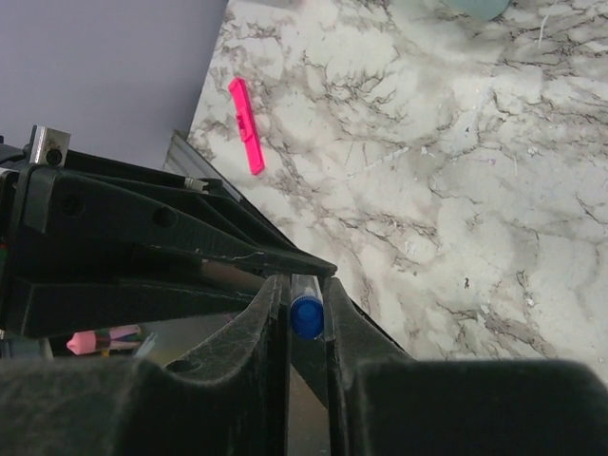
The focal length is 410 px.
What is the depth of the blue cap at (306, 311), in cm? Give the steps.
Physical size ~ 1.2 cm
Edge pixels: (306, 295), (306, 338)
Size in pixels = 338 - 295 = 43 px
Depth = focal length * physical size / size in pixels = 410 * 1.2 / 43 = 11.4 cm
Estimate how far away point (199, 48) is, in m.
0.739
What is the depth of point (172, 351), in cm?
61.9
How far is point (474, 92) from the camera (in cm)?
36.3
